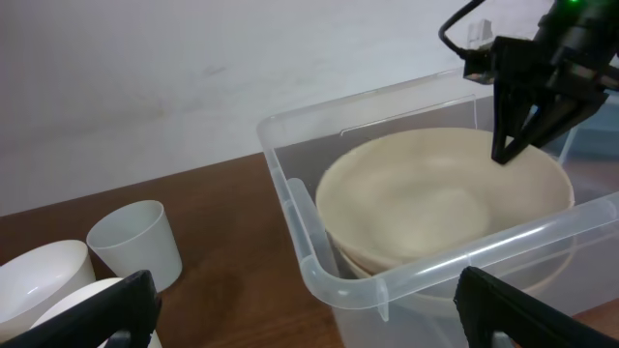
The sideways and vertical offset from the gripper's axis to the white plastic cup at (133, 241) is 167 millimeters left and 114 millimeters down.
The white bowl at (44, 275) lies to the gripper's left.
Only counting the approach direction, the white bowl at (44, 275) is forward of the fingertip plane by 207 millimeters.
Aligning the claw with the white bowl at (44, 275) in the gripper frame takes 317 millimeters left and 197 millimeters down.
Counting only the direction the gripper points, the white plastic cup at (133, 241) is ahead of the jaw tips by 165 millimeters.
